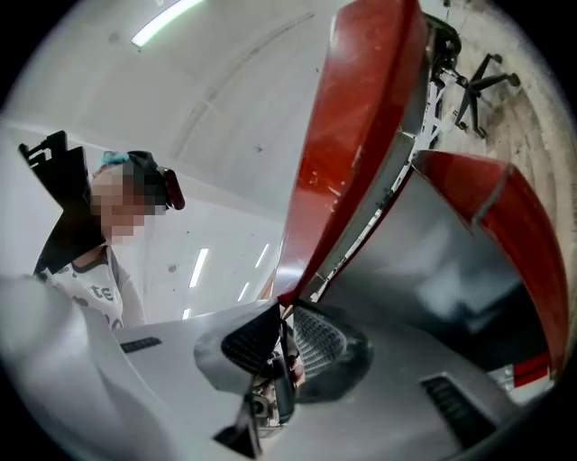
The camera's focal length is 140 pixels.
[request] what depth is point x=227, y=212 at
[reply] 3.97 meters
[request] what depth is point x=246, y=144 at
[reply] 3.00 meters
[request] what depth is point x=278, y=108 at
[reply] 3.00 meters
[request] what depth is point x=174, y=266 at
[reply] 2.37 meters
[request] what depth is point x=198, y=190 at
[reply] 1.46 meters
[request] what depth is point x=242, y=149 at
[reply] 3.01 meters
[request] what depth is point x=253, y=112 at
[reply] 2.61 meters
